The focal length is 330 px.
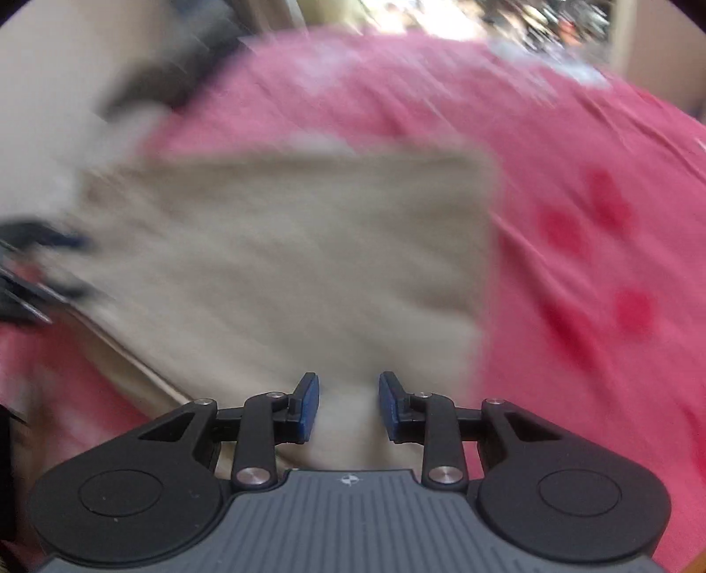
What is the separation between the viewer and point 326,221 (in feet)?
0.68

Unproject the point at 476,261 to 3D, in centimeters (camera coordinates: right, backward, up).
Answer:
(7.2, -17.9, 2.5)

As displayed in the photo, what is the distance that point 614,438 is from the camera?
135mm

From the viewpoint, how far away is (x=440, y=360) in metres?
0.17

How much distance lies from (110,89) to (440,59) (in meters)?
0.53

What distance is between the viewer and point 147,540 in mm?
35

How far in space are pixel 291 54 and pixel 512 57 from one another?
0.32 metres

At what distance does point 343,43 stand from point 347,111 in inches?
8.35

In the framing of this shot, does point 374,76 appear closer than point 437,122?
No

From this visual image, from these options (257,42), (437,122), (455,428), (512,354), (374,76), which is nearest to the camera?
(455,428)

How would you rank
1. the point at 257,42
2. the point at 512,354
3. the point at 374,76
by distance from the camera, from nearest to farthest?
the point at 512,354 < the point at 374,76 < the point at 257,42

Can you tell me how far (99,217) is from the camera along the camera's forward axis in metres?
0.28

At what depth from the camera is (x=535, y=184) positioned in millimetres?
220

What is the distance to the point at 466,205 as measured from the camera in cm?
18.9

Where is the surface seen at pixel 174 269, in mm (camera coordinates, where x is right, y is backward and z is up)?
(-134, -222, 26)

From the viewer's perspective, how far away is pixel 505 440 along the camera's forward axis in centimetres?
6.5

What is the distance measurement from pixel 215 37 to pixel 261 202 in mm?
415

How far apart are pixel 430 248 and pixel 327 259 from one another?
0.06 m

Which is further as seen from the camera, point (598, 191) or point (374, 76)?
point (374, 76)

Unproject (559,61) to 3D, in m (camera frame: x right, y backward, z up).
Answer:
(0.282, -0.285, 0.331)

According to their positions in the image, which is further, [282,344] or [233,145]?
[233,145]

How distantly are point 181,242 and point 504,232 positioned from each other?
24.3cm

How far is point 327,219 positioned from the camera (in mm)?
208
